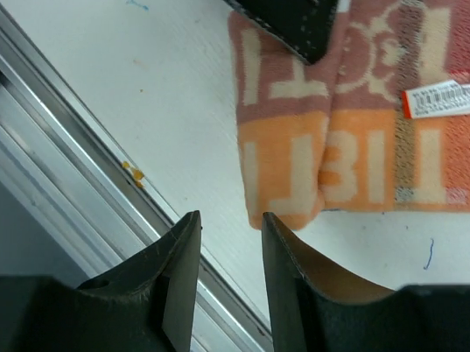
> Current distance from fingertips to the white label at (449, 98)?
(a) 4.0cm
(b) 7.2cm
(c) 13.1cm
c
> What is the depth value of the towel at (328, 142)?
(a) 50.7cm
(b) 19.8cm
(c) 81.0cm
(d) 31.7cm
b
> Work out how far left or right the towel at (328, 142) is from the claw.
(a) right: 5.6cm
(b) left: 5.6cm
a
